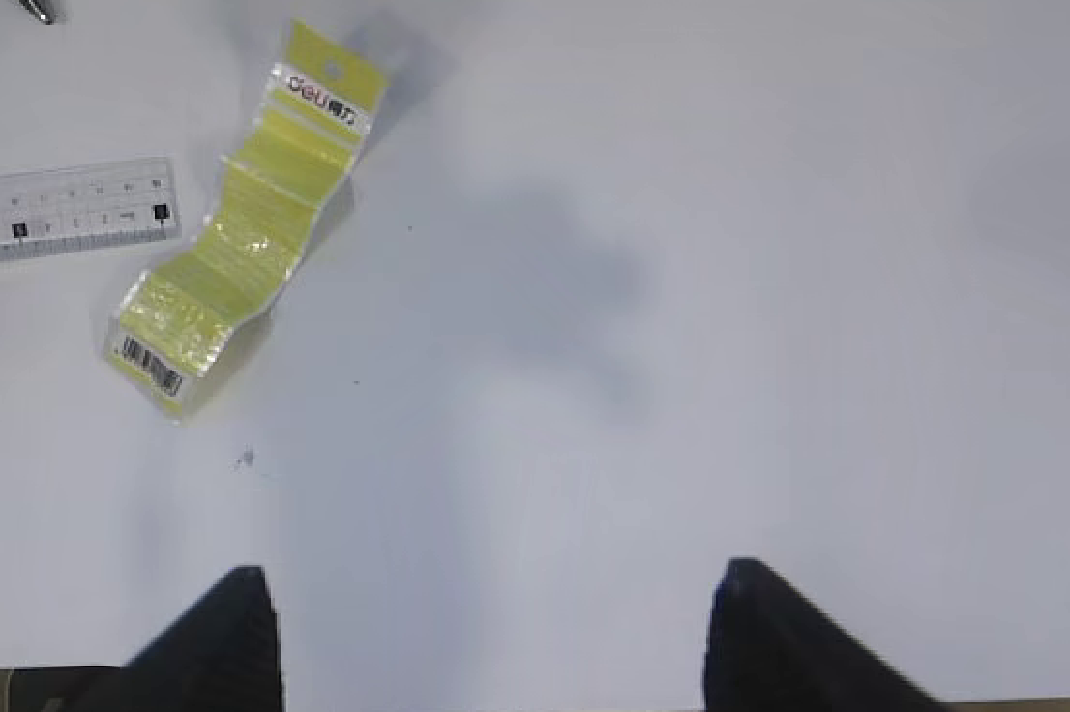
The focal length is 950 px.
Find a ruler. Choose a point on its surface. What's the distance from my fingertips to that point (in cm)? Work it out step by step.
Where the fingertips would meet: pixel (486, 590), depth ≈ 12.1 cm
Ruler: pixel (51, 213), depth ≈ 35.0 cm
Forward = object depth - fingertip depth = 35.0 - 12.1 = 22.9 cm
Right of the fingertips ≈ -16.2 cm
Down from the fingertips ≈ -9.0 cm
Straight-line distance = sqrt(forward^2 + right^2 + down^2) = sqrt(22.9^2 + (-16.2)^2 + (-9.0)^2) = 29.5 cm
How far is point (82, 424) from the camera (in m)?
0.352
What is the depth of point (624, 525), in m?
0.342
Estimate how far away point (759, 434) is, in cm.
33.9
